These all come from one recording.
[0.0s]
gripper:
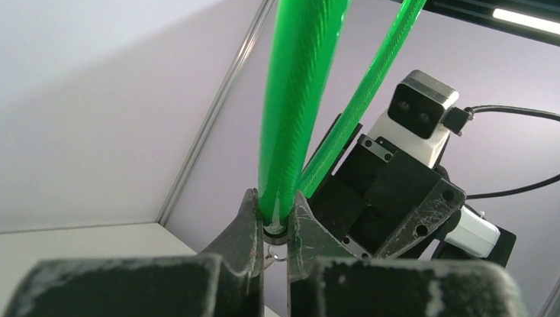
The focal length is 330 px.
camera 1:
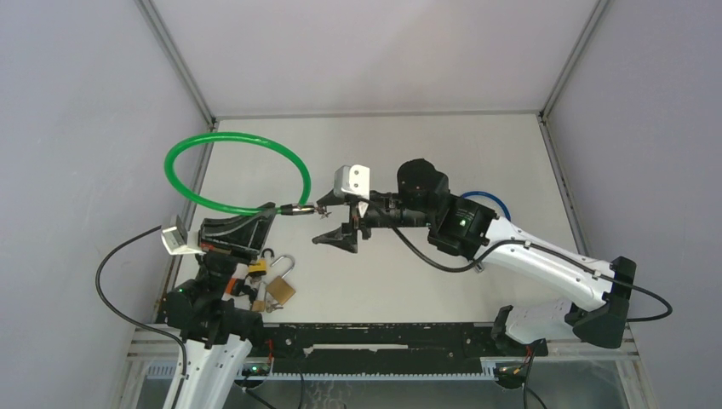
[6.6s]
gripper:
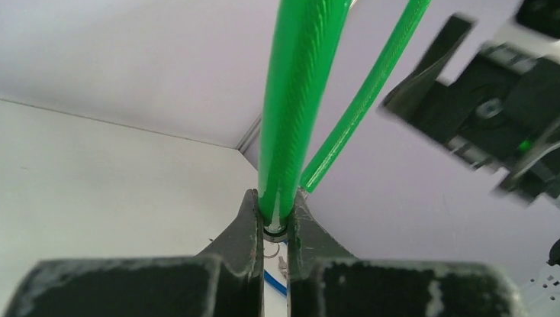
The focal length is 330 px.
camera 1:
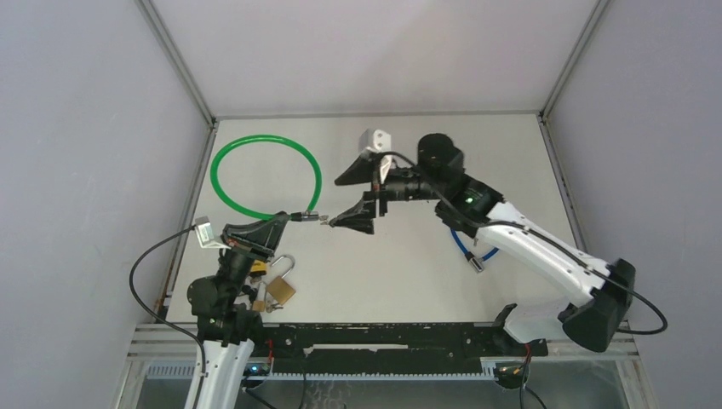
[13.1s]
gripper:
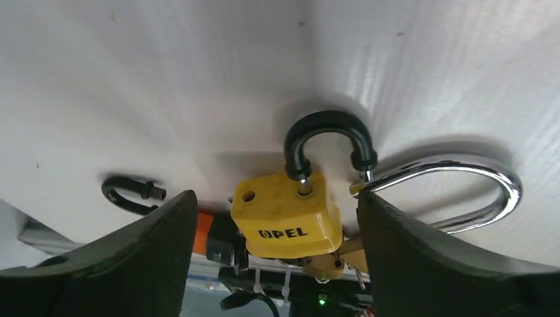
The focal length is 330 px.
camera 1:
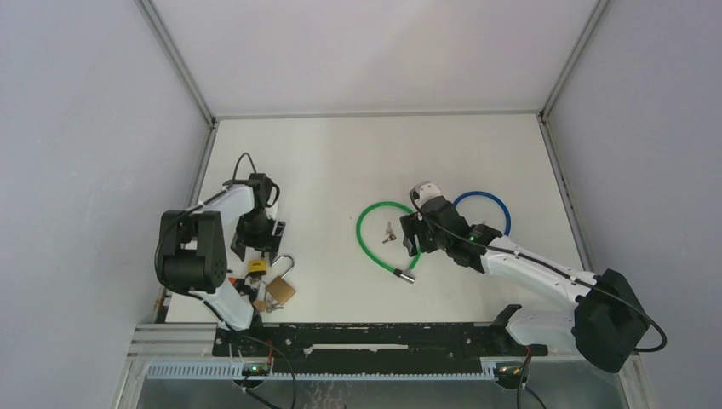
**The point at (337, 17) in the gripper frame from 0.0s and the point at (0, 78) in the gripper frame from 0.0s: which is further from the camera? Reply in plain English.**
The point at (0, 78) in the gripper frame from 0.0s is more distant.

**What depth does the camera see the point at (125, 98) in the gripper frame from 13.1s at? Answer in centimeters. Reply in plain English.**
Maybe 13.3 centimeters.

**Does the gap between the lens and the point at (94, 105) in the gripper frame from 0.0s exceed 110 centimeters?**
No.

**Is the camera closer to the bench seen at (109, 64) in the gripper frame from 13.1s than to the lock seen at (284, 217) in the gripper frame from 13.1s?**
Yes.

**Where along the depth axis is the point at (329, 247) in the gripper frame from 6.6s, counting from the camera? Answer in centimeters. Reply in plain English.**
It's about 8.3 centimeters away.

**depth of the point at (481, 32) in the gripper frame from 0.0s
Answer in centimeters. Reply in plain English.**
84.6 centimeters from the camera.

